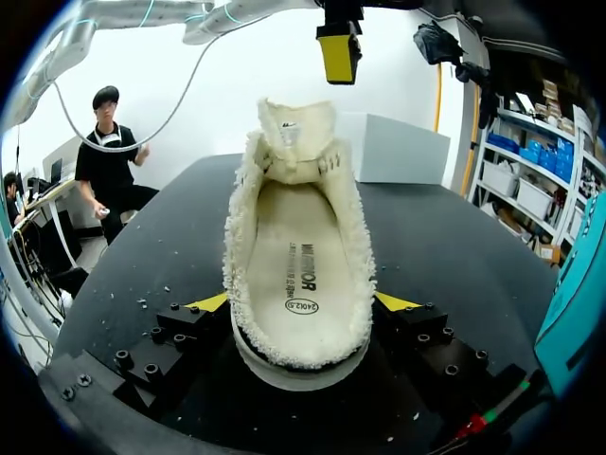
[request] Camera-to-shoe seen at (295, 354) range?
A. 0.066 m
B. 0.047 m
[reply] A.
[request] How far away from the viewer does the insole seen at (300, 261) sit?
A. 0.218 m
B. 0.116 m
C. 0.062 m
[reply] B.
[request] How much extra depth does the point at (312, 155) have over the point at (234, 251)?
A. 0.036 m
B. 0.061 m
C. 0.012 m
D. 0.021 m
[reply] B.
